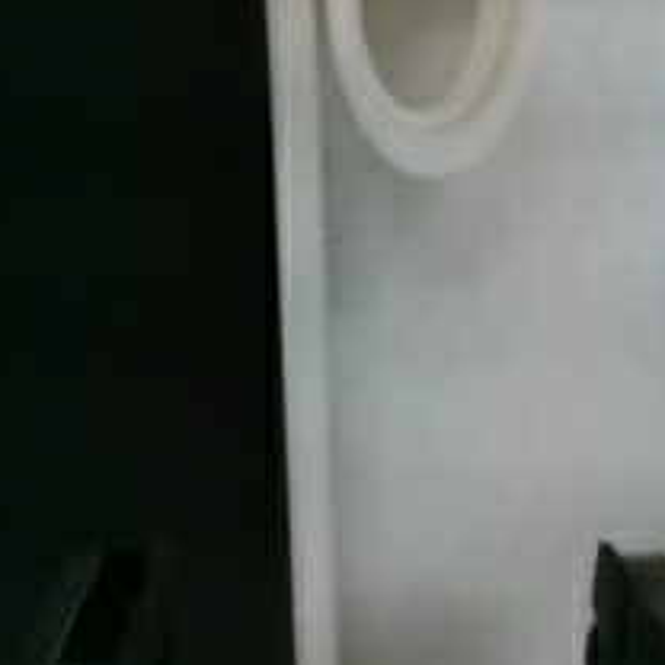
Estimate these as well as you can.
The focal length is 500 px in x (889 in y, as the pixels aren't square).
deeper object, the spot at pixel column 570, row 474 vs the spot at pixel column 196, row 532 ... the spot at pixel column 196, row 532
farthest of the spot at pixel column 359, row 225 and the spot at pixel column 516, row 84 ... the spot at pixel column 359, row 225
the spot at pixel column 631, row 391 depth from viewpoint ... 10.6 centimeters
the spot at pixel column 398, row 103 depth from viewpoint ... 10.2 centimeters
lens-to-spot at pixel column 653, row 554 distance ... 11.0 centimeters
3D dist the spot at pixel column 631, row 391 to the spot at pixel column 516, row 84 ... 5.3 centimeters
